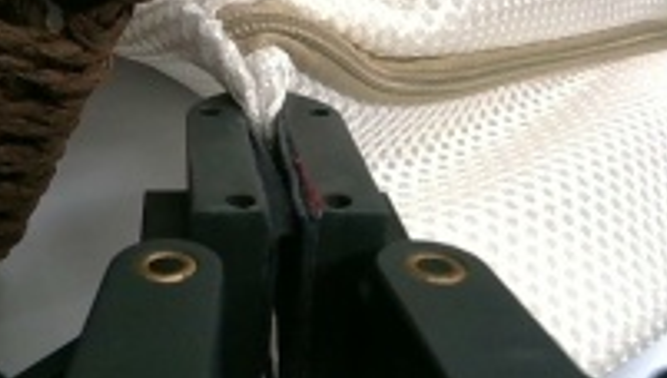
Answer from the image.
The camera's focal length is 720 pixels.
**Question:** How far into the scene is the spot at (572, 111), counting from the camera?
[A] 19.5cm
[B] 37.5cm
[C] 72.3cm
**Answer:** [A] 19.5cm

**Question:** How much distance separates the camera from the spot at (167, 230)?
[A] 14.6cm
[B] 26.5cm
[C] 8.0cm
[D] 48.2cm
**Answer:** [C] 8.0cm

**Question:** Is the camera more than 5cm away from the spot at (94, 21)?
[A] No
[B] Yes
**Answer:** [B] Yes

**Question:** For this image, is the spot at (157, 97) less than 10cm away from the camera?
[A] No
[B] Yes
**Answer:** [A] No

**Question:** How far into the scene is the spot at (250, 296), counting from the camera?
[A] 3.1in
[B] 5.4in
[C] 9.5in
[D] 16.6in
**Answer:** [A] 3.1in

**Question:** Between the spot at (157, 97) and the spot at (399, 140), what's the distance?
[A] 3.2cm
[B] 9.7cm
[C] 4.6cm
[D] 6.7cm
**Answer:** [D] 6.7cm

